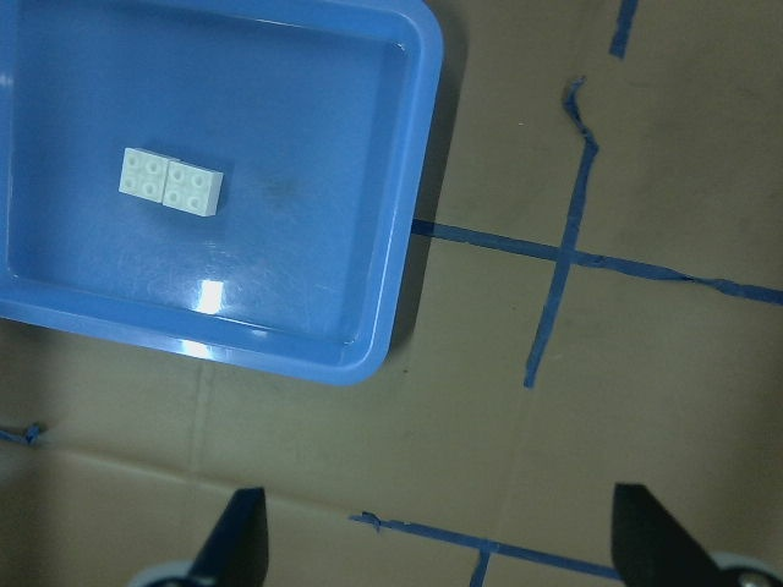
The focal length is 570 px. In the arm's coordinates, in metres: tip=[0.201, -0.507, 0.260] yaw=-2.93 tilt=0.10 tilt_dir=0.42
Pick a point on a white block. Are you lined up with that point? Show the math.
White block: at (191, 192)
Going straight down, the gripper lands at: (446, 323)
Gap right in the picture: about -0.179 m
Gap up in the picture: about 0.101 m
Picture right, in the arm's axes = (cos(yaw), sin(yaw)) = (cos(-2.93), sin(-2.93)) = (-0.978, -0.210)
Picture up, in the arm's axes = (-sin(yaw), cos(yaw)) = (0.210, -0.978)
Move = gap right * picture right + gap up * picture up = -0.179 * (-0.978, -0.210) + 0.101 * (0.210, -0.978) = (0.196, -0.061) m
New position = tip + move = (0.201, -0.507) + (0.196, -0.061) = (0.397, -0.568) m
Length of the move = sqrt(0.196^2 + (-0.061)^2) = 0.205 m
Lined up (within 0.02 m)? 0.205 >= 0.02, so no
